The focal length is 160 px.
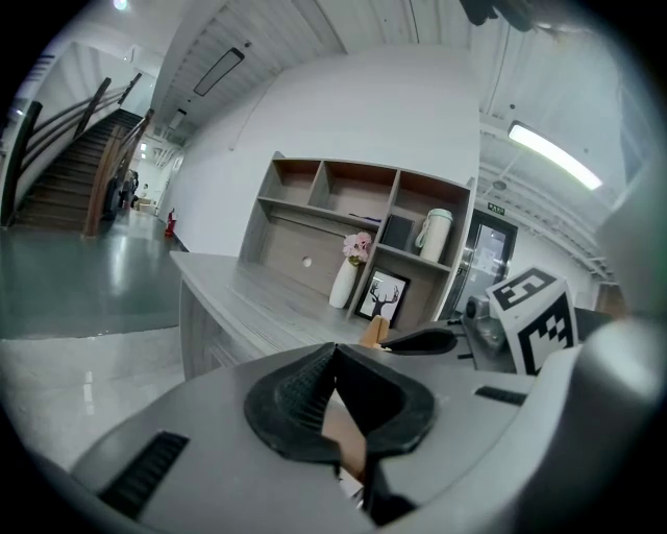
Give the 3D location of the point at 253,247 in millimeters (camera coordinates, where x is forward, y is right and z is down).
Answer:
(792, -420, -103)

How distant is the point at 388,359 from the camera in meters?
0.077

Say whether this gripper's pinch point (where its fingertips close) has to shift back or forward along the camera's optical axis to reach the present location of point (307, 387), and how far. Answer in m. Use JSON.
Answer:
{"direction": "back", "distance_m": 0.039}

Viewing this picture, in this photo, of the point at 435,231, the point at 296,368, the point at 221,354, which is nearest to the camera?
the point at 296,368

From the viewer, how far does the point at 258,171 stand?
3.266 feet

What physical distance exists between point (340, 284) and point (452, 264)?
38.7 cm

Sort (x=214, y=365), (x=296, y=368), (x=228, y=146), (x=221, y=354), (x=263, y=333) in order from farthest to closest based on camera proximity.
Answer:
(x=228, y=146) → (x=214, y=365) → (x=221, y=354) → (x=263, y=333) → (x=296, y=368)

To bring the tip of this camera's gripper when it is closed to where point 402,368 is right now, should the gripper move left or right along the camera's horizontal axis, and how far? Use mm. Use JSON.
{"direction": "right", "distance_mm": 26}

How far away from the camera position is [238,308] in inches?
13.57

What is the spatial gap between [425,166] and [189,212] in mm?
2536

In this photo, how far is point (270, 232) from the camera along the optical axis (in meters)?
0.831

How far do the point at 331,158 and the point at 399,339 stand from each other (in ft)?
2.899

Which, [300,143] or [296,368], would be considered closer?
[296,368]

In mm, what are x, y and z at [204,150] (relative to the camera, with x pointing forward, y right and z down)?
(1618, -1877, -1719)

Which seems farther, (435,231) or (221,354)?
(221,354)

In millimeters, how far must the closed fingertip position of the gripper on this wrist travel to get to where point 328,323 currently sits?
358

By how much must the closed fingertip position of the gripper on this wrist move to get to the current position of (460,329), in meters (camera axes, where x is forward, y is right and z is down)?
(0.026, 0.131, 0.014)

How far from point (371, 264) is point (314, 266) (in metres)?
0.294

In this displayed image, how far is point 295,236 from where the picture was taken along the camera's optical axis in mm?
769

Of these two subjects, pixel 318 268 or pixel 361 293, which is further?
pixel 318 268

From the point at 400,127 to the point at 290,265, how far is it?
0.897 m

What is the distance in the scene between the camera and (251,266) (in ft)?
2.388

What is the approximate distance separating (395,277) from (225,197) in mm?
1480

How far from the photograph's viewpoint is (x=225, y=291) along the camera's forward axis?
39.3 cm

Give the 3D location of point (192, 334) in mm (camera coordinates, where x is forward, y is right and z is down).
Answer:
(571, -669, 325)

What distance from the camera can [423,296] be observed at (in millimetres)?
547

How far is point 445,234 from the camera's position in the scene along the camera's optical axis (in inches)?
18.07
